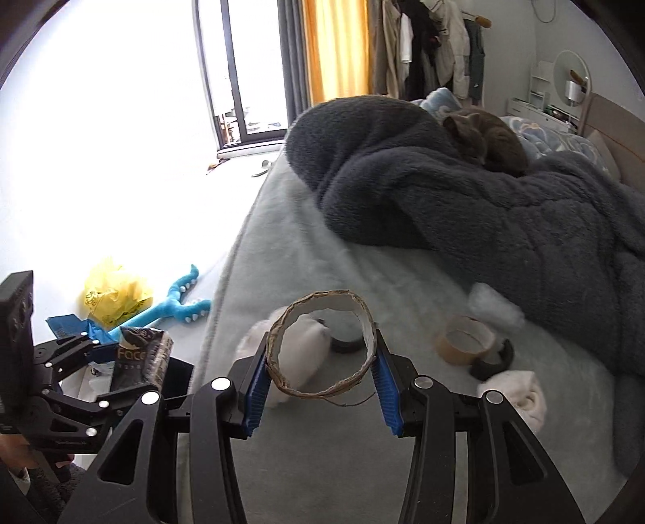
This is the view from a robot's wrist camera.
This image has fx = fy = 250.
The spot at pixel (202,175) appears at a camera distance of 175.3 centimeters.
The distance between the lens and the spot at pixel (311,207) is 37.5 centimeters.
Seen from the camera, of the spot at pixel (509,159) and the spot at pixel (471,285) the further one is the spot at pixel (509,159).
For the spot at pixel (330,428) versus the spot at pixel (111,245), the deeper object is the spot at pixel (111,245).
The depth of the spot at pixel (190,259) is 100.5 centimeters.
